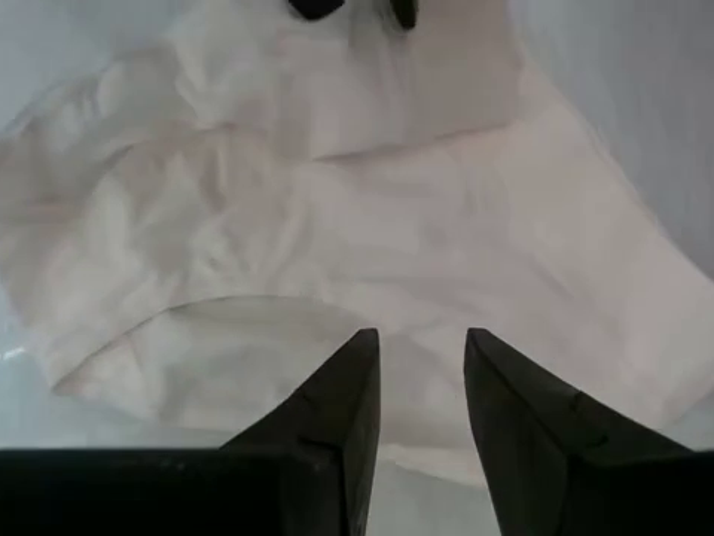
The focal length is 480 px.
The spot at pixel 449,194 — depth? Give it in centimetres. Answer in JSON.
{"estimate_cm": 20.0}
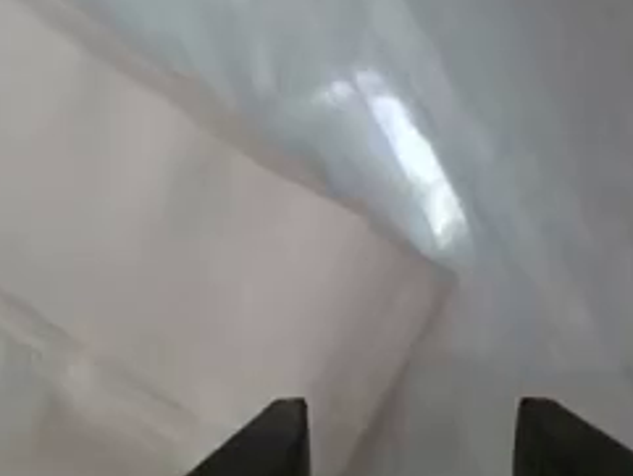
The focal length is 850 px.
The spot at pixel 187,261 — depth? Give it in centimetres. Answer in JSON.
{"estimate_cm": 13.8}
